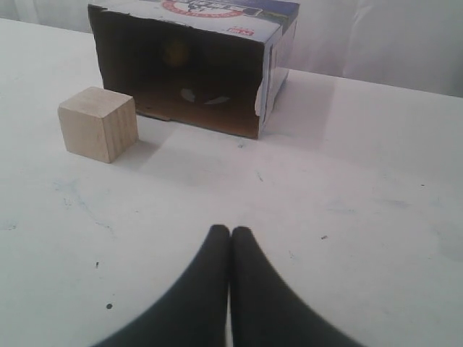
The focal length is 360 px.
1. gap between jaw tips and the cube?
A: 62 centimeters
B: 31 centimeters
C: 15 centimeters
B: 31 centimeters
